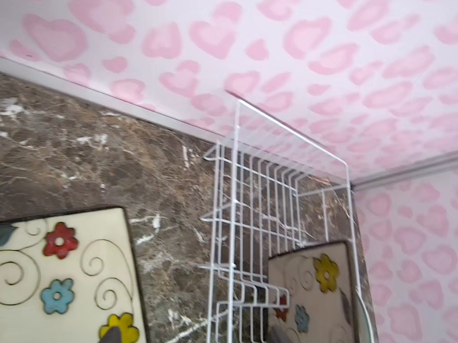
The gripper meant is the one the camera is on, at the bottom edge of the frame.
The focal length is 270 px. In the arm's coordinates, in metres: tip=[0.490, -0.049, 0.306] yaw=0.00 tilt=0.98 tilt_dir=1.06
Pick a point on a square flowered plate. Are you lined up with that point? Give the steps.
Square flowered plate: pixel (15, 293)
Where the gripper would land if lowered vertically: (52, 306)
Gap right in the picture: about -0.036 m
Gap up in the picture: about 0.013 m
Picture right, in the arm's axes = (cos(yaw), sin(yaw)) = (cos(0.00), sin(0.00)) = (1.000, 0.000)
Picture up, in the arm's axes = (-sin(yaw), cos(yaw)) = (0.000, 1.000)
Move = gap right * picture right + gap up * picture up = -0.036 * (1.000, 0.000) + 0.013 * (0.000, 1.000) = (-0.036, 0.013) m
New position = tip + move = (0.490, -0.049) + (-0.036, 0.013) = (0.454, -0.036) m
Distance to move = sqrt((-0.036)^2 + 0.013^2) = 0.038 m
Lined up (within 0.02 m)? 0.038 >= 0.02, so no
